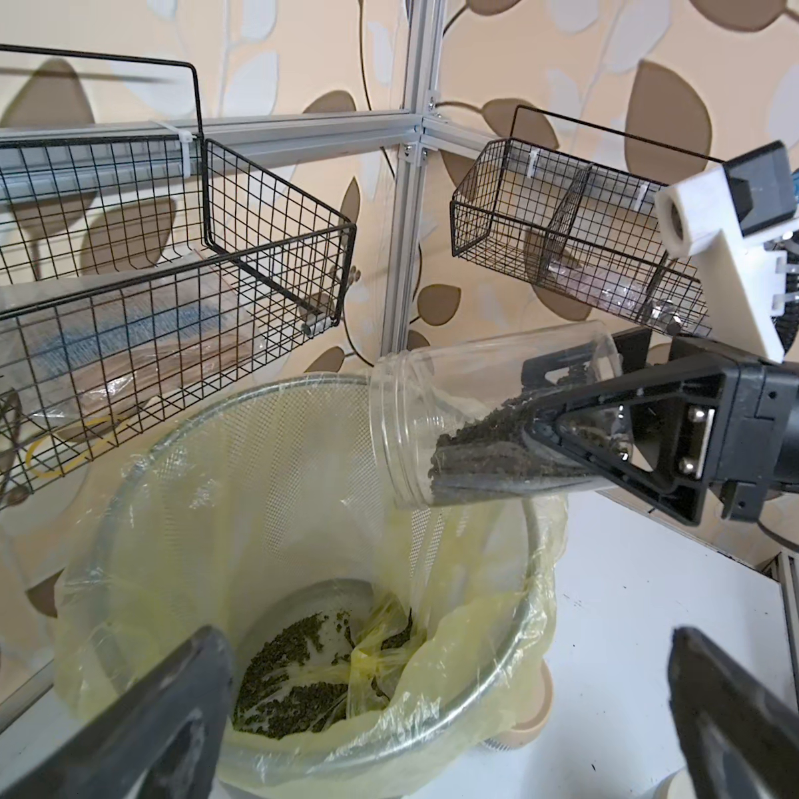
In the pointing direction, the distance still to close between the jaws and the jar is 12.9 cm.
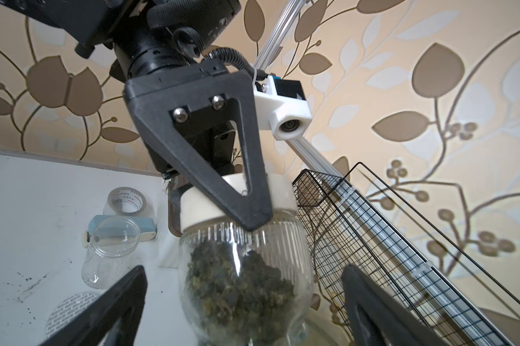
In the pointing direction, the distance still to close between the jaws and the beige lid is 2.3 cm.
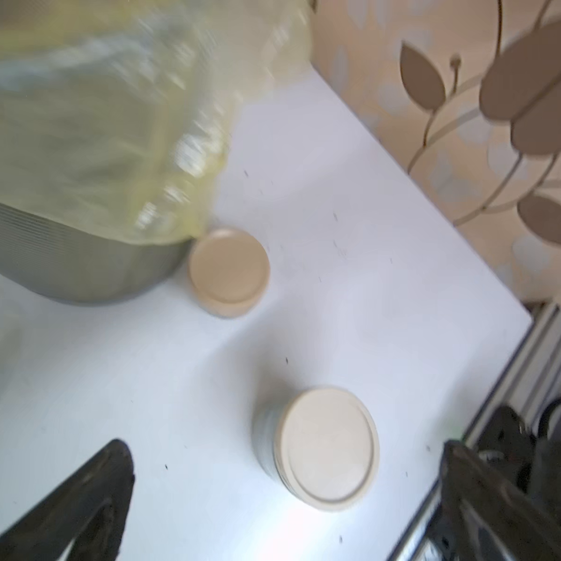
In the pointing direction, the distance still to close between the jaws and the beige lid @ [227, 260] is 22.3 cm.
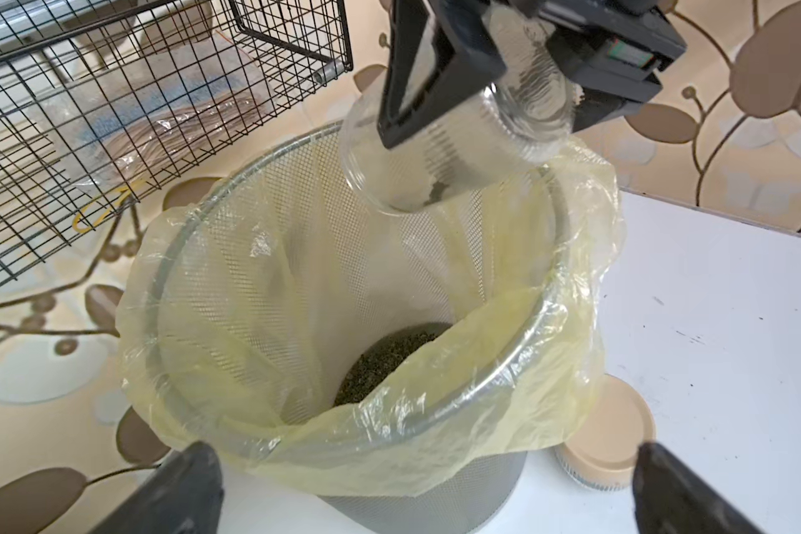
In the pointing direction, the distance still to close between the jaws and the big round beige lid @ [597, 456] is 15.8 cm.
